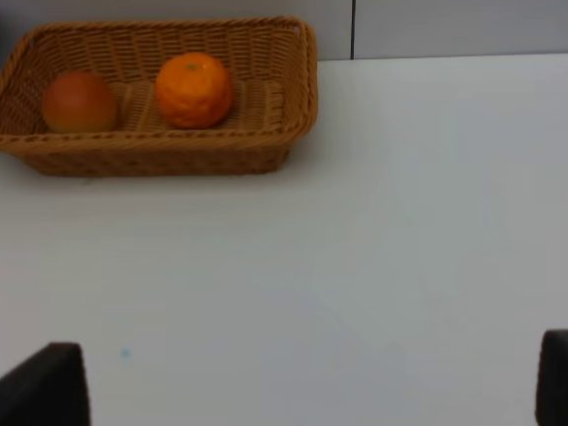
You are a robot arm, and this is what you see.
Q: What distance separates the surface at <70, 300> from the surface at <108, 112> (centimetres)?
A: About 18.8 cm, straight-line.
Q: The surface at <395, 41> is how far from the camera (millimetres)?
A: Estimated at 652 mm.
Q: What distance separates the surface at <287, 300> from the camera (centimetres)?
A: Roughly 45.4 cm from the viewpoint.
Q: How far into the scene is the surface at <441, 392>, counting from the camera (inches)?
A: I'd say 15.6 in.
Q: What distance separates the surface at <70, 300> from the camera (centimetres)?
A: Its depth is about 46.5 cm.
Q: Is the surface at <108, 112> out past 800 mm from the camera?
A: no
